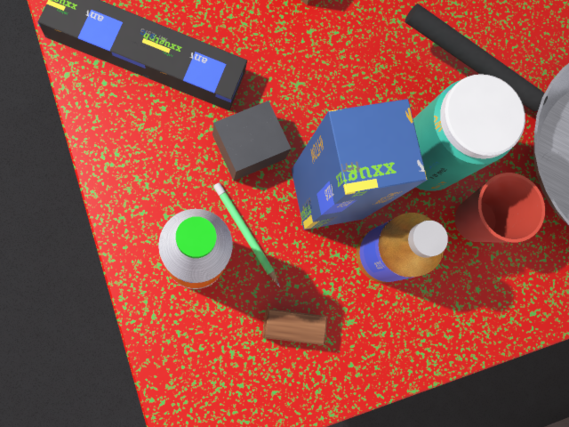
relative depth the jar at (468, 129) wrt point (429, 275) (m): -0.125
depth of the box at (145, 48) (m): 0.637
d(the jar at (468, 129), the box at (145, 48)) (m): 0.320
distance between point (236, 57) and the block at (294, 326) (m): 0.273
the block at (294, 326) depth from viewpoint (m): 0.620
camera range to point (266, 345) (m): 0.641
